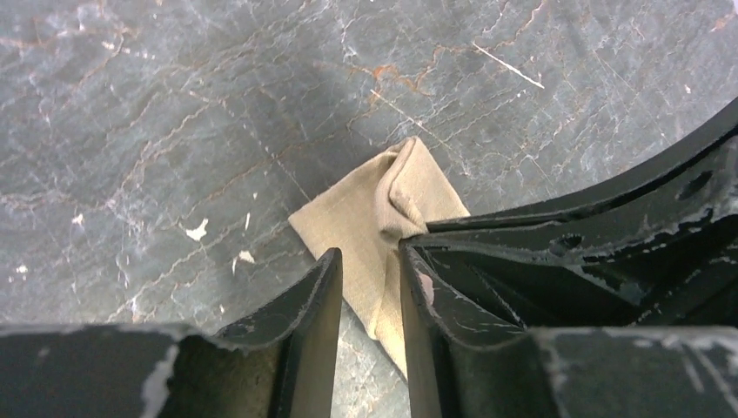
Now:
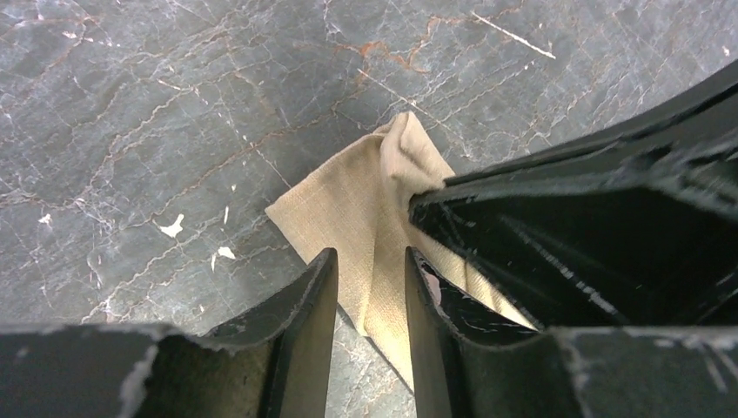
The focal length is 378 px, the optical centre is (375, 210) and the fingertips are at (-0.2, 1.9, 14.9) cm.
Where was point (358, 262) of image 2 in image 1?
[373, 268]
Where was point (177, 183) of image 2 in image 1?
[202, 189]
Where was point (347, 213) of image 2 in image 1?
[364, 224]
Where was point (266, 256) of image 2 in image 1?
[283, 261]
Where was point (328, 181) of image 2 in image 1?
[348, 194]
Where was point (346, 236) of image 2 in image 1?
[363, 245]
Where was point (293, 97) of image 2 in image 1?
[312, 114]
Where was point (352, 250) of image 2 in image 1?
[368, 258]
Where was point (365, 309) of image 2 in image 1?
[377, 313]
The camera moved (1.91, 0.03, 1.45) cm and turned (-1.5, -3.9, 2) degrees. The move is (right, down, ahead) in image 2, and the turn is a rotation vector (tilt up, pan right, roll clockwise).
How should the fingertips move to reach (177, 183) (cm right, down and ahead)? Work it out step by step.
In image 1: (202, 189)
Lens distortion: small
With the camera's turn undone = (202, 189) rotated by (1.5, 3.9, -2) degrees = (231, 185)
Shift in x = 231 - 177 = 54 px
Pixels from centre = 231 - 375 = -144 px
Depth = (focal length * move right - pixels from centre * move ahead) / shift = (378 * 1.91 - (-144) * 1.45) / 54 = (721.98 - (-208.8)) / 54 = 930.78 / 54 = 17.2 cm
Right of the camera = (x - centre x) * depth / focal length = (177 - 375) * 17.2 / 378 = -9.0 cm
Down from the camera = (y - centre y) * depth / focal length = (183 - 210) * 17.2 / 378 = -1.2 cm
Offset = (right, down, depth) - fingertips = (-9.0, -1.2, 17.2) - (-0.2, 1.9, 14.9) = (-8.8, -3.1, 2.3) cm
Between the fingers? no
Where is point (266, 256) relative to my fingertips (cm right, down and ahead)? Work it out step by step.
In image 1: (283, 261)
Lens distortion: small
With the camera's turn undone = (283, 261) rotated by (1.5, 3.9, -2) degrees = (312, 253)
Shift in x = 312 - 266 = 46 px
Pixels from centre = 312 - 375 = -63 px
Depth = (focal length * move right - pixels from centre * move ahead) / shift = (378 * 1.91 - (-63) * 1.45) / 46 = (721.98 - (-91.35)) / 46 = 813.33 / 46 = 17.7 cm
Right of the camera = (x - centre x) * depth / focal length = (266 - 375) * 17.7 / 378 = -5.1 cm
Down from the camera = (y - centre y) * depth / focal length = (256 - 210) * 17.7 / 378 = 2.2 cm
Offset = (right, down, depth) - fingertips = (-5.1, 2.2, 17.7) - (-0.2, 1.9, 14.9) = (-4.9, 0.3, 2.8) cm
Between the fingers? no
